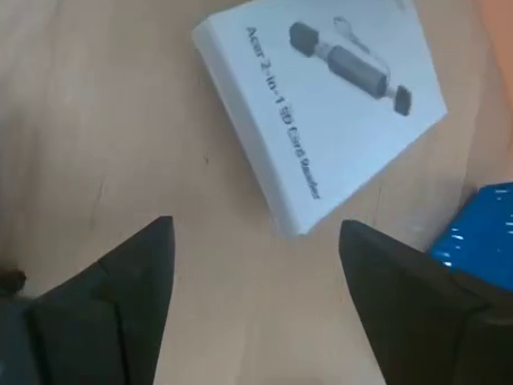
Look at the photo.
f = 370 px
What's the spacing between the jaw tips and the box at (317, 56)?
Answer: 0.077 m
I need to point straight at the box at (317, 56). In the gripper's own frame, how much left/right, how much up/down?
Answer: right 0.025 m, up 0.050 m
